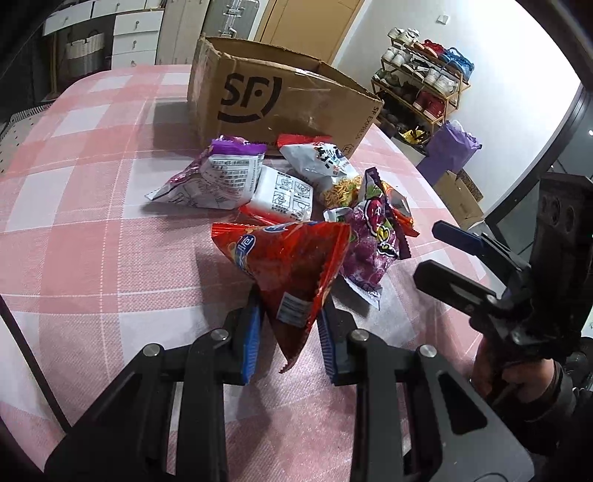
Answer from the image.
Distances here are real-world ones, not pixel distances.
the spot at pixel (245, 46) → the spot at pixel (165, 258) length: 33.9cm
the spot at pixel (326, 257) depth estimate: 8.9cm
the spot at pixel (245, 46) z-depth: 26.9cm
range the spot at pixel (351, 61) to the spot at pixel (358, 129): 290.5cm
nearer the camera, the spot at pixel (245, 189) or the spot at pixel (298, 260): the spot at pixel (298, 260)
the spot at pixel (358, 129) depth (from camera): 28.4cm
